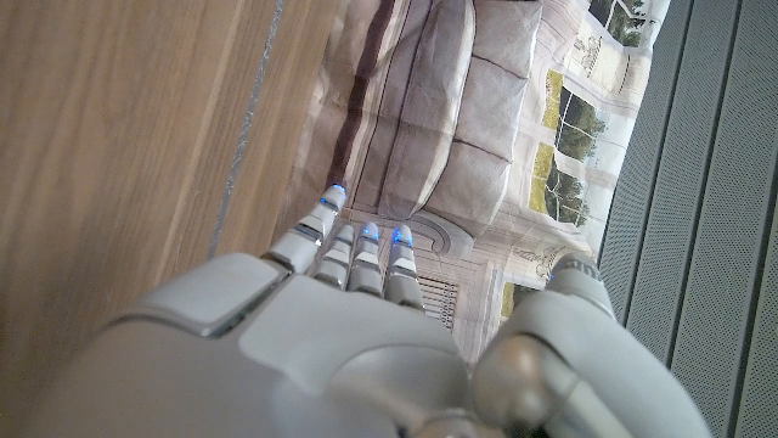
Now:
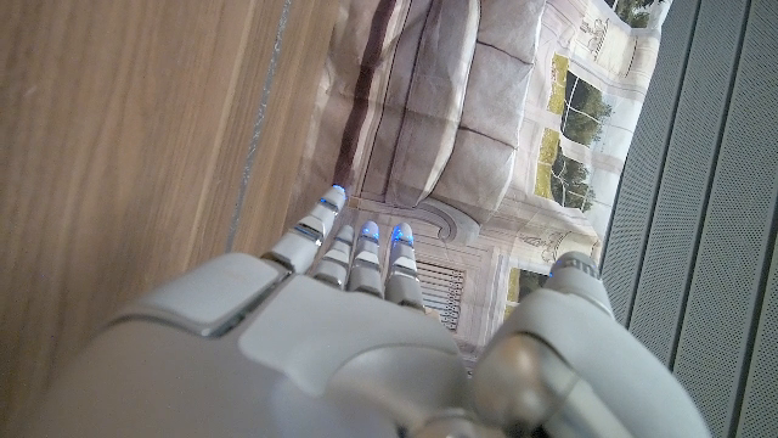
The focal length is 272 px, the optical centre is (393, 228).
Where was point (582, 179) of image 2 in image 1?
[576, 194]
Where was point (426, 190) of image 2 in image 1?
[419, 202]
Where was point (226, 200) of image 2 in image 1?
[207, 211]
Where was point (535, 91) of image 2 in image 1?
[530, 106]
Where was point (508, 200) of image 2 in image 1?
[502, 213]
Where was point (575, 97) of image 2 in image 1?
[569, 113]
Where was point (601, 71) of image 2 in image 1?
[594, 87]
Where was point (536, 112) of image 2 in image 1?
[531, 126]
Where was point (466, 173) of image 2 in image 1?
[460, 186]
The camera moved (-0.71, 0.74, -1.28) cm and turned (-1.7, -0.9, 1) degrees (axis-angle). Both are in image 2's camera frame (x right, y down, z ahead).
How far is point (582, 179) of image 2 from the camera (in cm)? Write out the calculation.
In image 1: (576, 194)
Lens distortion: small
Without the rotation = (576, 194) rotated by (1.7, 0.9, -1) degrees = (582, 182)
Parallax in y = 182 - 179 = 3 px, too small to triangulate
Estimated depth ≈ 72.2 cm
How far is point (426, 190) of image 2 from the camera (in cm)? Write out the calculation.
In image 1: (419, 202)
Lens distortion: small
Without the rotation = (419, 202) rotated by (1.7, 0.9, -1) degrees = (423, 193)
Parallax in x = 423 - 426 = -3 px, too small to triangulate
Estimated depth ≈ 58.2 cm
